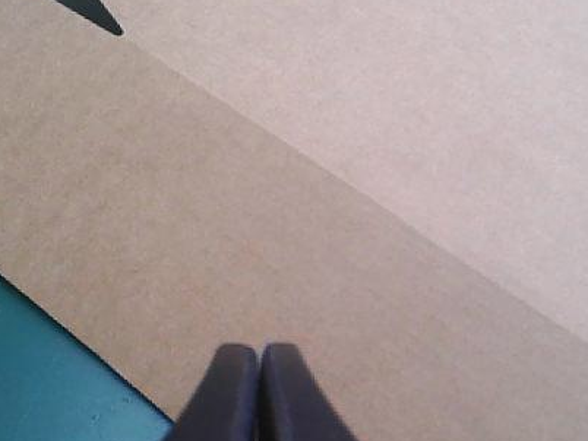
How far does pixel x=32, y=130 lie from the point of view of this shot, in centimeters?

Around 29.2 cm

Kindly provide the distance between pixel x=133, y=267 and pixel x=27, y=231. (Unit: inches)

Around 1.8 in

